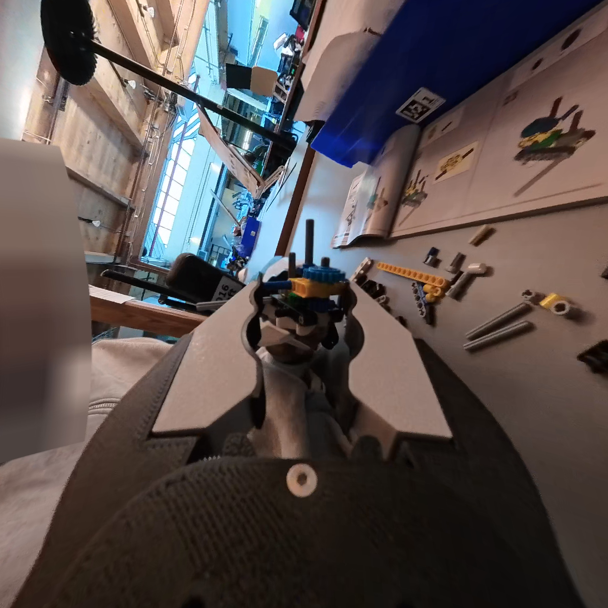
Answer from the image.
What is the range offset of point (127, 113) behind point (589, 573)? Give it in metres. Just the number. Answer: 4.523
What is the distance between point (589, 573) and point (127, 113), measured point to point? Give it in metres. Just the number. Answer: 6.637
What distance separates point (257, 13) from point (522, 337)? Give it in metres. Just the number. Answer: 7.531
